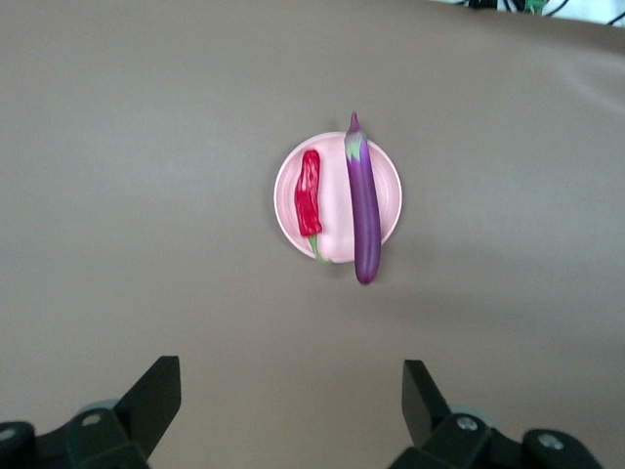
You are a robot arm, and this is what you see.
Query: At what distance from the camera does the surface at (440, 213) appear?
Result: Approximately 24.3 inches.
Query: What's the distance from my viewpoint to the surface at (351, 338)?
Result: It's about 24.9 inches away.
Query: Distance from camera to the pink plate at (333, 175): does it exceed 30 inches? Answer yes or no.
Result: no
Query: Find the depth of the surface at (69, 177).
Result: The camera is 23.7 inches from the surface at (69, 177).
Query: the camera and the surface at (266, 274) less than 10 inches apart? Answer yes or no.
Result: no
